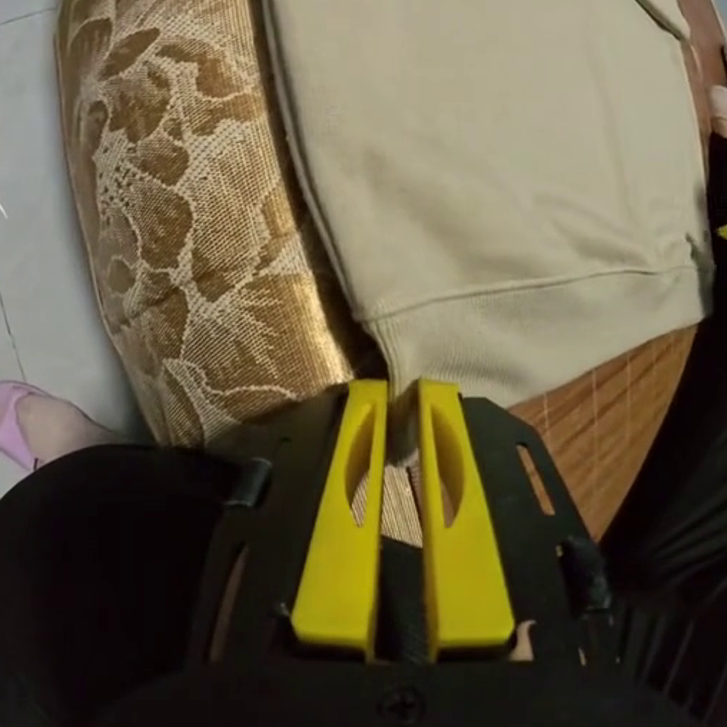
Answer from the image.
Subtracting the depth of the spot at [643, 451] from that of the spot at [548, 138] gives -13.3 cm.
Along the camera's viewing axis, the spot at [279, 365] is 18.4 cm out.
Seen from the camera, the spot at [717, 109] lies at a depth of 51.0 cm.
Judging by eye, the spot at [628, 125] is 31.3 cm from the camera.
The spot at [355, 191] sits 16.2 cm from the camera.
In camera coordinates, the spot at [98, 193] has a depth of 18.8 cm.
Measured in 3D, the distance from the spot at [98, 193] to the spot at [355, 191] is 14.8 cm.
